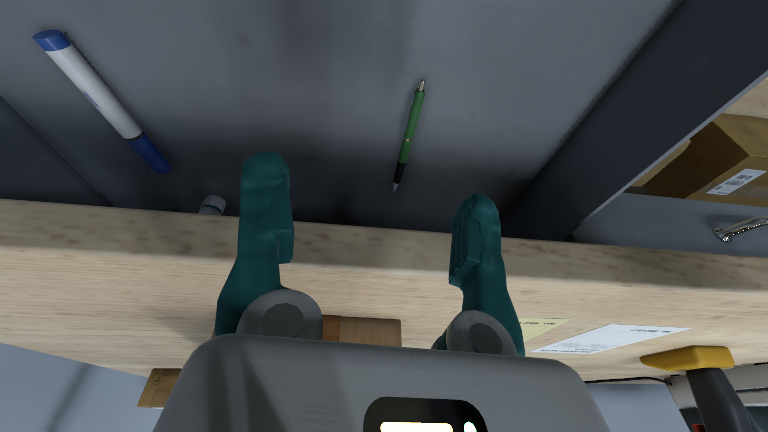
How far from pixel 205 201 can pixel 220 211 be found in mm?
21

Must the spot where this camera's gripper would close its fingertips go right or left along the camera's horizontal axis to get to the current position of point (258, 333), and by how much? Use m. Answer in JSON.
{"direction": "left", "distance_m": 0.023}

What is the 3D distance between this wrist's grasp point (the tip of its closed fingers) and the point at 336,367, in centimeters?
8.6

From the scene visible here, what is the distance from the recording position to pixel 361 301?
0.237m

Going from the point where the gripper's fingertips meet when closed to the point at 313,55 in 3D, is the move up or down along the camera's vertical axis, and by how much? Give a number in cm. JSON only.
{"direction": "up", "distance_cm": 11.8}

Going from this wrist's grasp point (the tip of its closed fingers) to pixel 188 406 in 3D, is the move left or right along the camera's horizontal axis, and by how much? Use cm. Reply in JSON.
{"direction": "left", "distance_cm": 2.2}

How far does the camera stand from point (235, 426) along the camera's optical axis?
0.117ft

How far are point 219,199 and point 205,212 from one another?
0.025m

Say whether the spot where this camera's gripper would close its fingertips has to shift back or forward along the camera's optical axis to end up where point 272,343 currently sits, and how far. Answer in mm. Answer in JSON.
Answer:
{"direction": "back", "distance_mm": 78}

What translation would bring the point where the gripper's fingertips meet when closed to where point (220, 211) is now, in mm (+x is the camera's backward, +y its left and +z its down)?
(-234, 206, 4)

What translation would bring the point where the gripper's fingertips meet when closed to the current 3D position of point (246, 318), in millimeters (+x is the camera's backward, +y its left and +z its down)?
(62, 27, 32)

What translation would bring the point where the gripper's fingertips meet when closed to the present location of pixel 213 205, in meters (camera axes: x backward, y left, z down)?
(-0.227, 0.211, -0.003)

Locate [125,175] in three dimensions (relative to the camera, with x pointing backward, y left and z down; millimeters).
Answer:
(-329, 305, -48)

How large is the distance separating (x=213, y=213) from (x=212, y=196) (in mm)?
25

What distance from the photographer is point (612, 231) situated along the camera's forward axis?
32.3 cm

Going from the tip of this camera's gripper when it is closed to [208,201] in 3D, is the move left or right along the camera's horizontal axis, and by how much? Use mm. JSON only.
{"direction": "left", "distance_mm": 218}

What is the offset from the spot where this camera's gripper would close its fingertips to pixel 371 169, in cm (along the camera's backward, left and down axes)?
(-20.1, 1.1, -4.4)

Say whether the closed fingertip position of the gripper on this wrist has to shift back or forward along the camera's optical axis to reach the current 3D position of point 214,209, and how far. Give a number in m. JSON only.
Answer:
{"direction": "forward", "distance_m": 0.226}

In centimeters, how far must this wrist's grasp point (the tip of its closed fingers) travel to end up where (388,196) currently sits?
24.0

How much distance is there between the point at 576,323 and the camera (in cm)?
29.5
